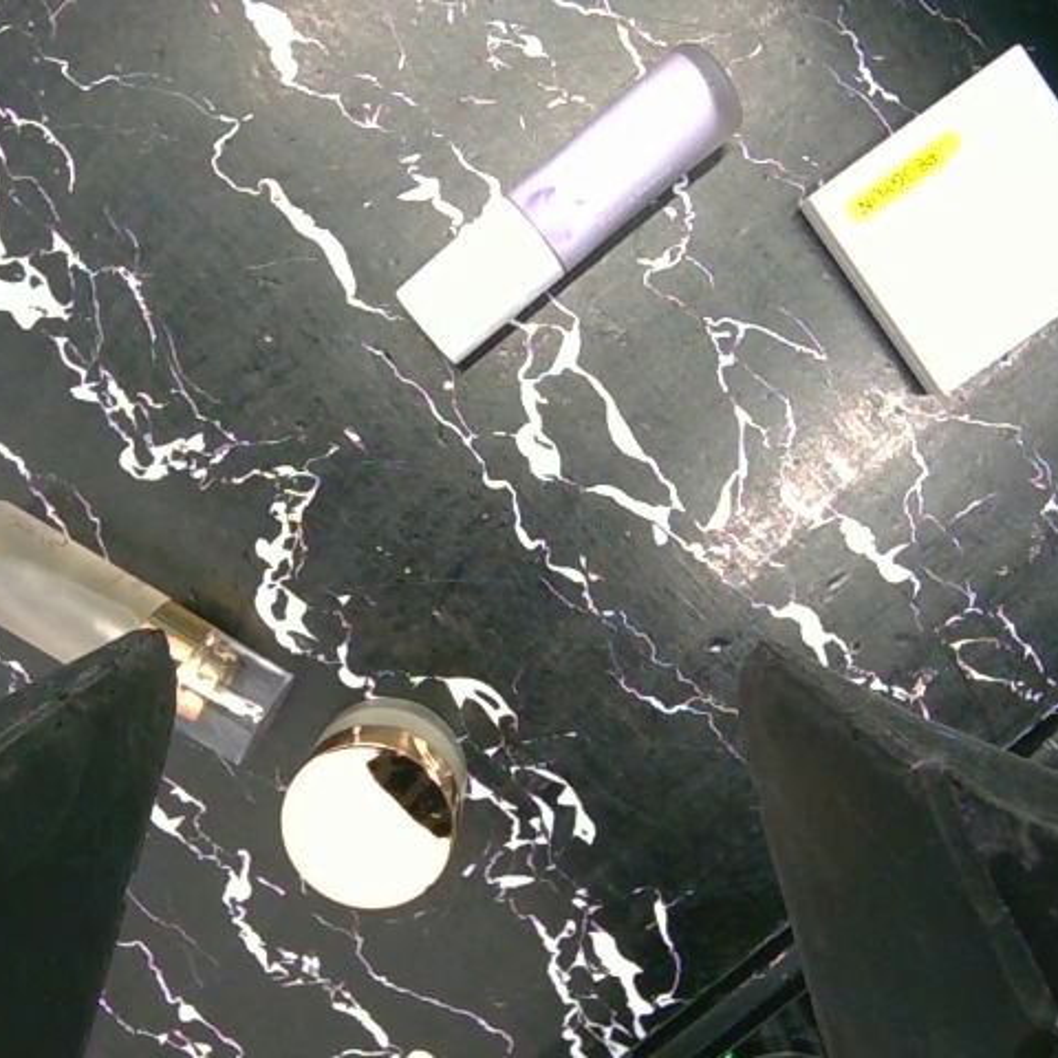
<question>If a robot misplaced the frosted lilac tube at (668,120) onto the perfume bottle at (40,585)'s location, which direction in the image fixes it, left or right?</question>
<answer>right</answer>
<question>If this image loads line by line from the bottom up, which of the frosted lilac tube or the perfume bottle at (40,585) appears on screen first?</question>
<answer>the perfume bottle</answer>
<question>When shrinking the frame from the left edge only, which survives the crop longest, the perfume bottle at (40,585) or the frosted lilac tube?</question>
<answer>the frosted lilac tube</answer>
